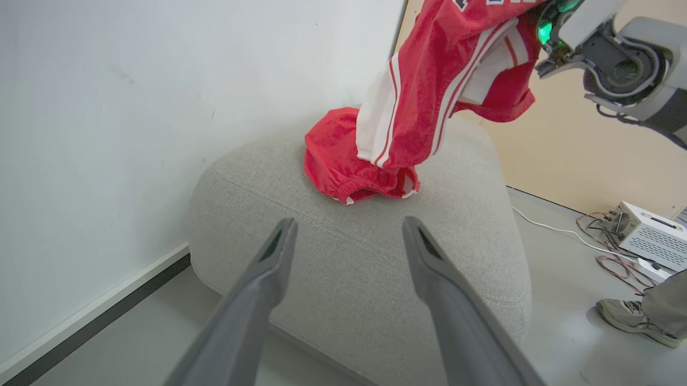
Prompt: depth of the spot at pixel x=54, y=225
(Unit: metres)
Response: 0.352

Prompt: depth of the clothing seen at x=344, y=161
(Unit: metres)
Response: 0.393

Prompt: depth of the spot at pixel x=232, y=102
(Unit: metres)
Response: 0.579

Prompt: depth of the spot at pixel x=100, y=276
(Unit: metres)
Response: 0.447

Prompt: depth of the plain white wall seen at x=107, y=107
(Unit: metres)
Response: 0.361

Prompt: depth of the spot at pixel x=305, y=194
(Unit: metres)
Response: 0.393

